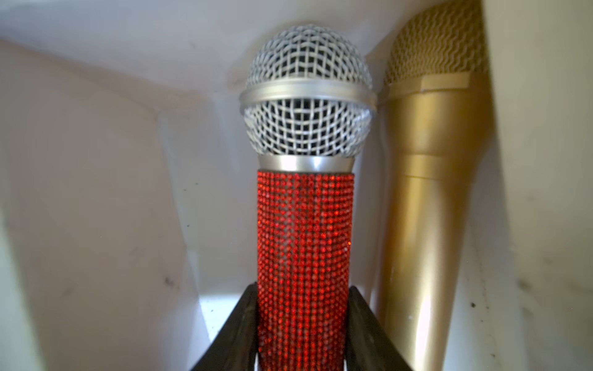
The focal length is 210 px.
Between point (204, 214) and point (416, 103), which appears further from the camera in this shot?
point (204, 214)

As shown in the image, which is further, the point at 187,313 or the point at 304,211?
the point at 187,313

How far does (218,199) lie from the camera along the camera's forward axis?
120 millimetres

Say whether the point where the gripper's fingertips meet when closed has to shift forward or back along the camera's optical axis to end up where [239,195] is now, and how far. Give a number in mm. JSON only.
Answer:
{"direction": "forward", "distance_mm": 26}

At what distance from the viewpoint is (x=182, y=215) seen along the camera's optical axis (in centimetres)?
11.9

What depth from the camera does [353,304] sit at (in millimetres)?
79

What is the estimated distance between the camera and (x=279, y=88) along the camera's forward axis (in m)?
0.064

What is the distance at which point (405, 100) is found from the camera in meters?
0.079

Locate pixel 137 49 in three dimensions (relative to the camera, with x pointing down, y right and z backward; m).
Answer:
(-0.041, -0.054, -0.070)

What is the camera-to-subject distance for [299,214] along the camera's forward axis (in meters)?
0.069

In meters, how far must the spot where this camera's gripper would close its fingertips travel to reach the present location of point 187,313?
0.072

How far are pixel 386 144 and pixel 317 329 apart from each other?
0.072 metres

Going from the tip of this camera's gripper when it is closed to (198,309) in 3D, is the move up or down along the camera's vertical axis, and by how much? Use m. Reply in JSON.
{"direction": "down", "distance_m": 0.021}

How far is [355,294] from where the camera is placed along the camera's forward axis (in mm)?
84

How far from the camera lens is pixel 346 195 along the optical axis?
0.074 m

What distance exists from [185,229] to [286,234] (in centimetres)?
7.9

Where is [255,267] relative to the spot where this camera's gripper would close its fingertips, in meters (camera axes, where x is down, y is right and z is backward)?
(-0.002, -0.025, -0.028)

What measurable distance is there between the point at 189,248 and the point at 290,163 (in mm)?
90

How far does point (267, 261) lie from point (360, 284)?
79mm

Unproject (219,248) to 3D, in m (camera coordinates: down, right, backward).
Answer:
(0.038, -0.046, -0.121)

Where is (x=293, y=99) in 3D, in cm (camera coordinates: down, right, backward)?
(-2.3, -0.1, -6.4)

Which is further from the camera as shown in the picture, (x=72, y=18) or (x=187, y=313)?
(x=187, y=313)

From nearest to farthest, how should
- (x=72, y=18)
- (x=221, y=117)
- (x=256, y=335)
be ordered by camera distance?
(x=72, y=18) → (x=256, y=335) → (x=221, y=117)

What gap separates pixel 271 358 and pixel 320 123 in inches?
3.14

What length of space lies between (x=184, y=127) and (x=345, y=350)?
126 millimetres

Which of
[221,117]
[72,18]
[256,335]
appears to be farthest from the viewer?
[221,117]
